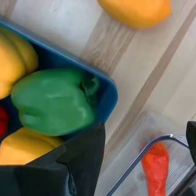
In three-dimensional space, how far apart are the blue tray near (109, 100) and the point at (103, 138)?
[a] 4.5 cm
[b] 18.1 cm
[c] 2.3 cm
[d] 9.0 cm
d
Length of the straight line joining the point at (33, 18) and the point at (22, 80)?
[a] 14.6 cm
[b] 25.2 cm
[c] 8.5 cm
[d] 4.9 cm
c
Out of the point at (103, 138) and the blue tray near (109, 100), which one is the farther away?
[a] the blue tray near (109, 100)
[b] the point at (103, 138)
a
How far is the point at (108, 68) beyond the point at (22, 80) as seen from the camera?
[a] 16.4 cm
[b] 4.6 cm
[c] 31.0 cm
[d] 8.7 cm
b
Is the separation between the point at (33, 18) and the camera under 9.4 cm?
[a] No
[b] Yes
a
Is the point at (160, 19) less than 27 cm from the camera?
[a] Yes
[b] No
a
